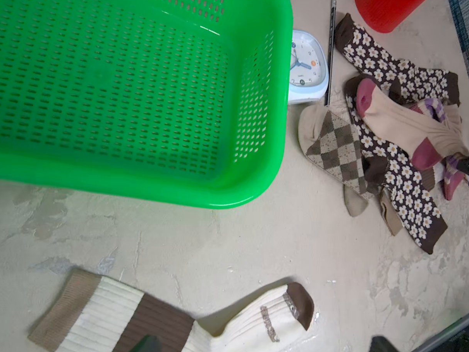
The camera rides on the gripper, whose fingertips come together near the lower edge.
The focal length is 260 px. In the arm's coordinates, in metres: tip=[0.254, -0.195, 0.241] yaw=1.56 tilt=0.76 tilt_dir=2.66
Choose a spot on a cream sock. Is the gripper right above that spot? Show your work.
Cream sock: pixel (174, 330)
Where the gripper would land: (196, 287)
Offset right in the image ≈ -0.022 m
Offset up in the image ≈ -0.041 m
Image right, in the arm's axes = (cos(yaw), sin(yaw)) = (cos(1.56), sin(1.56)) = (0.011, 1.000)
Image up, in the arm's axes = (-sin(yaw), cos(yaw)) = (-1.000, 0.011)
Move = offset right × image right + offset up × image up = -0.022 × (0.011, 1.000) + (-0.041) × (-1.000, 0.011) = (0.041, -0.022) m
Goal = tip + move = (0.254, -0.195) + (0.041, -0.022) = (0.295, -0.217) m
Length of the move = √(0.041² + (-0.022)²) = 0.047 m
Lined up (within 0.02 m)? 0.047 ≥ 0.02, so no
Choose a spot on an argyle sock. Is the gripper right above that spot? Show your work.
Argyle sock: pixel (339, 149)
Where the gripper would land: (196, 287)
Offset right in the image ≈ 0.191 m
Offset up in the image ≈ 0.175 m
Image right, in the arm's axes = (cos(yaw), sin(yaw)) = (cos(1.56), sin(1.56)) = (0.011, 1.000)
Image up, in the arm's axes = (-sin(yaw), cos(yaw)) = (-1.000, 0.011)
Move = offset right × image right + offset up × image up = 0.191 × (0.011, 1.000) + 0.175 × (-1.000, 0.011) = (-0.173, 0.193) m
Goal = tip + move = (0.254, -0.195) + (-0.173, 0.193) = (0.081, -0.002) m
Length of the move = √((-0.173)² + 0.193²) = 0.259 m
Lined up (within 0.02 m)? 0.259 ≥ 0.02, so no
